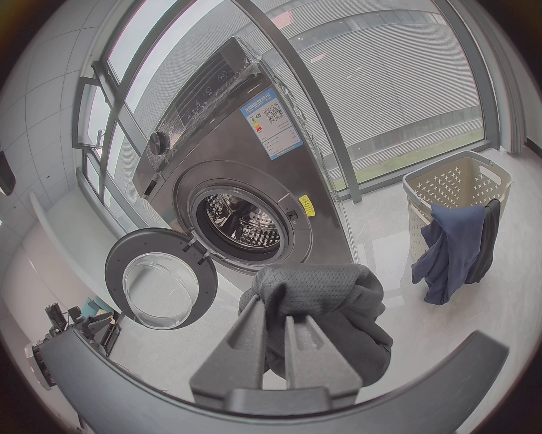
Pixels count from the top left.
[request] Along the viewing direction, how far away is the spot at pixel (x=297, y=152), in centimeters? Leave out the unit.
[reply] 24.7
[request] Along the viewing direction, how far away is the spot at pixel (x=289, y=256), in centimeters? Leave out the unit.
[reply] 44.9
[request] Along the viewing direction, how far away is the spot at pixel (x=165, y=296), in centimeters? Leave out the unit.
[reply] 44.6
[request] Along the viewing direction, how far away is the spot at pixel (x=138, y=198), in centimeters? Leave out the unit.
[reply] 181.3
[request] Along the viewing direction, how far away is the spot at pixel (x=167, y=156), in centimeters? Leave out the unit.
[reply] 30.8
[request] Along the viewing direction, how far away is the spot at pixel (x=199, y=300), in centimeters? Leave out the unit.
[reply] 52.4
